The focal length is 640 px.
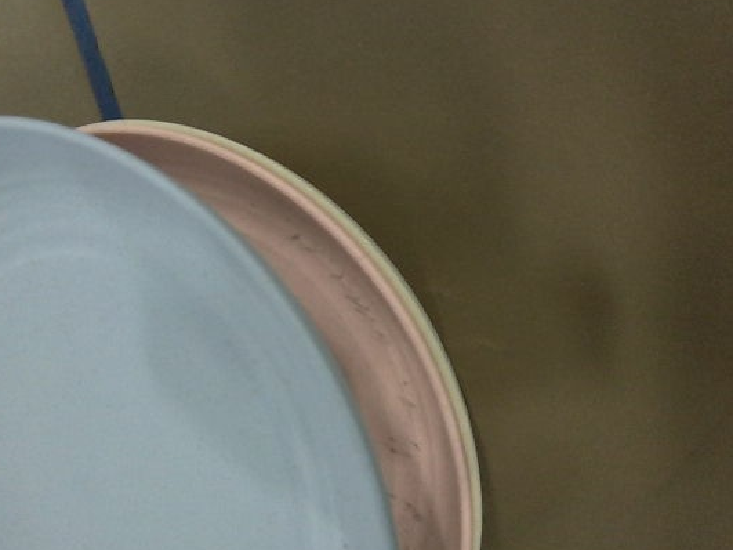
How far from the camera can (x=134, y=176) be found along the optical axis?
0.175 metres

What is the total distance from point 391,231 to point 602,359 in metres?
0.073

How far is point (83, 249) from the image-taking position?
0.626 feet

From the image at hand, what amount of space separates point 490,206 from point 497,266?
0.059 ft

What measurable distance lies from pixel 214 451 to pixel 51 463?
60mm

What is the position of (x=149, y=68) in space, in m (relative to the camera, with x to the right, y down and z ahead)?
(-0.078, -0.075, 0.226)

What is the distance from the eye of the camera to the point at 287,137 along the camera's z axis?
0.692ft

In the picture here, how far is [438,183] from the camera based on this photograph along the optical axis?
195 millimetres

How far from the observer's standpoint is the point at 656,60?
16.7cm

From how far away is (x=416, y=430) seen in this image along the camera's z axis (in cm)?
20.0

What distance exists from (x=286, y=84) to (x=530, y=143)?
3.18 inches

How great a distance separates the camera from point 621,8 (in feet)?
0.548

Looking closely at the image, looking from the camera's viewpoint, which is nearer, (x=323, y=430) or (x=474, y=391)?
(x=323, y=430)

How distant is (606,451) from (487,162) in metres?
0.093

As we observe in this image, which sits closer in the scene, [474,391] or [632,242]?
[632,242]

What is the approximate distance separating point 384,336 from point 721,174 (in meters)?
0.101

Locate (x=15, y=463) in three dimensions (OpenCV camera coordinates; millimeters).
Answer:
(-116, 63, 209)

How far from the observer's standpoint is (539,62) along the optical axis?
0.177 meters

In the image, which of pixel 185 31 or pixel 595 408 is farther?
pixel 185 31

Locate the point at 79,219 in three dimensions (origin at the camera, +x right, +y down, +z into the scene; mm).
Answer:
(-86, -17, 187)

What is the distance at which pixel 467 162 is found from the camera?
0.191 metres
